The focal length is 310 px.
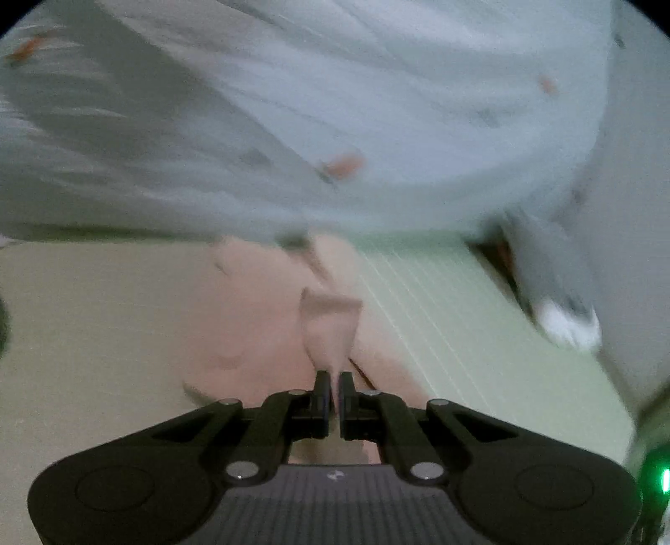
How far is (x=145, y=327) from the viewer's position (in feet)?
0.974

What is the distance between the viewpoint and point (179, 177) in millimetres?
340

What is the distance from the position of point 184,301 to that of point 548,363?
0.623 meters

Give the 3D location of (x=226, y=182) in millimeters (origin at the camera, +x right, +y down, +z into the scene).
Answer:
(-148, -155, 369)

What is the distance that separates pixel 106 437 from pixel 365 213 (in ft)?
1.534

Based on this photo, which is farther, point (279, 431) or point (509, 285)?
point (509, 285)

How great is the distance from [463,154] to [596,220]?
0.524 metres

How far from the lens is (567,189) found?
613mm

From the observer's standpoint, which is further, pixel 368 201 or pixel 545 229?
pixel 545 229

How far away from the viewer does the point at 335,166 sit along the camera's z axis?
0.398 m

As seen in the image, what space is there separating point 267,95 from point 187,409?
346 millimetres

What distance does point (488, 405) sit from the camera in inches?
14.53

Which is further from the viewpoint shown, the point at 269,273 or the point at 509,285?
the point at 509,285

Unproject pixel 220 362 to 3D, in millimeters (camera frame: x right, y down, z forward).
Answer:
(-122, 64, 299)

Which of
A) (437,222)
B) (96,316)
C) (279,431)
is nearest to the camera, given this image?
(279,431)

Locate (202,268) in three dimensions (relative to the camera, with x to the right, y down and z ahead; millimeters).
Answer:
(-185, -43, 393)

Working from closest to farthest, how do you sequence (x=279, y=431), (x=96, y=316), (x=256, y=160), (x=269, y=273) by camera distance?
(x=279, y=431) < (x=96, y=316) < (x=256, y=160) < (x=269, y=273)

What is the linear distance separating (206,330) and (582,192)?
0.947m

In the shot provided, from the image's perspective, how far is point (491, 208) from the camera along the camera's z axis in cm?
59.8

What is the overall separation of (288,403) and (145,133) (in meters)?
0.365

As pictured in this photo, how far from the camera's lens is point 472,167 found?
475 millimetres

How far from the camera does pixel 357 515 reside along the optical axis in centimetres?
4.6

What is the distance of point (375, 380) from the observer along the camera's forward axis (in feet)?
1.097
